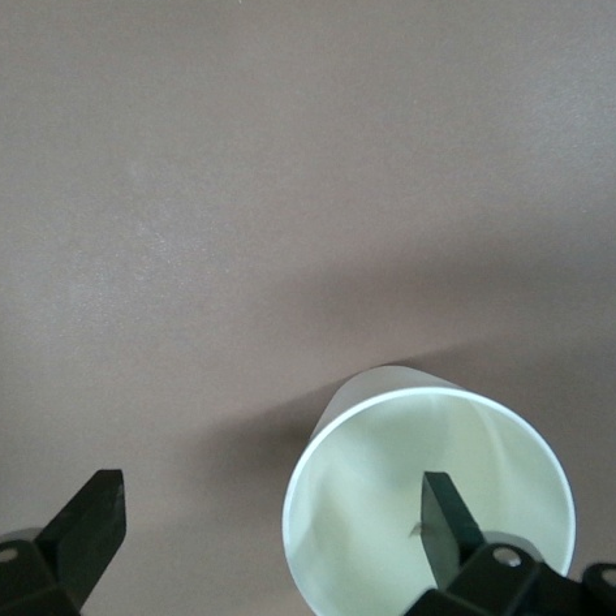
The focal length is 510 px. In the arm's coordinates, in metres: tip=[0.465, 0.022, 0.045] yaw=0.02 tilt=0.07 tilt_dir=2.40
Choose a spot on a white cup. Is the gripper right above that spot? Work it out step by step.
White cup: pixel (397, 423)
Where the gripper would land: (287, 448)
Gap right in the picture: about 0.046 m
Gap up in the picture: about 0.011 m
Picture right, in the arm's axes = (cos(yaw), sin(yaw)) = (cos(0.02), sin(0.02)) = (1.000, 0.020)
Picture up, in the arm's axes = (-sin(yaw), cos(yaw)) = (-0.020, 1.000)
Move = gap right * picture right + gap up * picture up = 0.046 * (1.000, 0.020) + 0.011 * (-0.020, 1.000) = (0.046, 0.012) m
Target = tip + move = (0.465, 0.022) + (0.046, 0.012) = (0.511, 0.034) m
Length of the move = sqrt(0.046^2 + 0.012^2) = 0.048 m
Lined up (within 0.02 m)? 0.048 >= 0.02, so no
